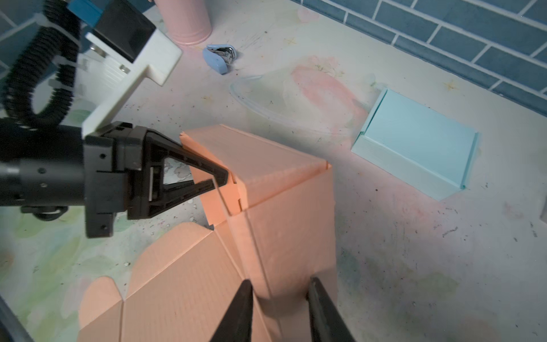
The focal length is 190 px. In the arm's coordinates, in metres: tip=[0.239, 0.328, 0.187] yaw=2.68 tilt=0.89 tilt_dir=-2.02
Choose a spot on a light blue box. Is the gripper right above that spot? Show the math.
Light blue box: at (418, 144)
Spot straight below the gripper: (276, 289)
Gap right in the image ≈ 0.207 m
Gap up in the image ≈ 0.164 m
Image right, in the arm's axes = (cos(yaw), sin(yaw)) = (cos(2.68), sin(2.68)) = (-0.895, 0.445)
Image up, in the arm's axes = (-sin(yaw), cos(yaw)) = (-0.445, -0.895)
Move = gap right · image right + gap up · image up = 0.207 · (-0.895, 0.445) + 0.164 · (-0.445, -0.895) = (-0.258, -0.055) m
New position = tip + move = (0.239, 0.328) + (-0.258, -0.055) = (-0.019, 0.273) m
Distance to move = √((-0.258)² + (-0.055)²) = 0.264 m
Lined up (within 0.02 m)? 0.264 ≥ 0.02, so no
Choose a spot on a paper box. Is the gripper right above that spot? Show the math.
Paper box: at (270, 213)
Spot straight below the gripper: (276, 289)
Gap right in the image ≈ -0.002 m
Gap up in the image ≈ 0.027 m
Image right, in the arm's axes = (cos(yaw), sin(yaw)) = (cos(2.68), sin(2.68)) = (-0.895, 0.445)
Image up, in the arm's axes = (-sin(yaw), cos(yaw)) = (-0.445, -0.895)
Move = gap right · image right + gap up · image up = -0.002 · (-0.895, 0.445) + 0.027 · (-0.445, -0.895) = (-0.010, -0.025) m
New position = tip + move = (0.239, 0.328) + (-0.010, -0.025) = (0.229, 0.303) m
Distance to move = √((-0.010)² + (-0.025)²) = 0.027 m
Lined up (within 0.02 m)? 0.027 ≥ 0.02, so no
